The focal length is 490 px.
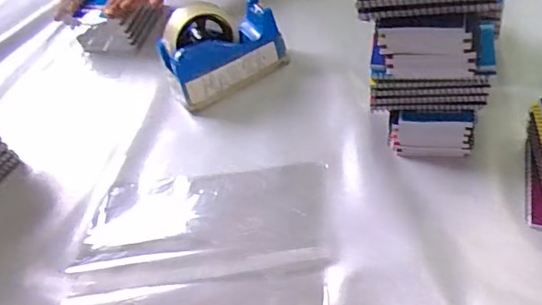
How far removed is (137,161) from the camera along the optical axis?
626mm

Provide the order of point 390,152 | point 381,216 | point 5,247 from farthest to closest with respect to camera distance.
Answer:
1. point 5,247
2. point 390,152
3. point 381,216

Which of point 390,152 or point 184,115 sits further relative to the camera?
point 184,115

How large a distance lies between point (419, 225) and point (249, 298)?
0.185m

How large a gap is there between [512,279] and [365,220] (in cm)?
15.9

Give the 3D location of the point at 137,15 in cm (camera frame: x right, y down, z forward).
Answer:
(-18.1, -19.3, 78.2)

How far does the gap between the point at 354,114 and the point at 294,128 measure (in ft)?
0.258

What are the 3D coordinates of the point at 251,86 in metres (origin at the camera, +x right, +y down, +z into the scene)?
(-0.020, -0.090, 0.713)

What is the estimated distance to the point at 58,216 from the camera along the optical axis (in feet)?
1.987

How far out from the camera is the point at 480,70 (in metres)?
0.473

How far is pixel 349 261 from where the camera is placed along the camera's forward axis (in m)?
0.479

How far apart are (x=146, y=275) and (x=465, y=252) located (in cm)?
33.1

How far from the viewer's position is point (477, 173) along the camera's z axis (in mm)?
531

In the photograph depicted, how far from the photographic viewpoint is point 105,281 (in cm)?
54.0

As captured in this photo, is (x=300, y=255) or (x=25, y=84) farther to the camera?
(x=25, y=84)

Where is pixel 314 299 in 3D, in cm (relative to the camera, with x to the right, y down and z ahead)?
(4.3, 13.9, 45.5)

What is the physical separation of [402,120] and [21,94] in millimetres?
483

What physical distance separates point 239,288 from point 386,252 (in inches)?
5.87

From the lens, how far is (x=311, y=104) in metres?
0.657

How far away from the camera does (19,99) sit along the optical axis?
0.695m

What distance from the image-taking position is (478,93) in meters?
0.499

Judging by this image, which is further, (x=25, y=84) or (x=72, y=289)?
(x=25, y=84)

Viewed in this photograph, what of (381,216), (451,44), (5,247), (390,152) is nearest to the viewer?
(451,44)
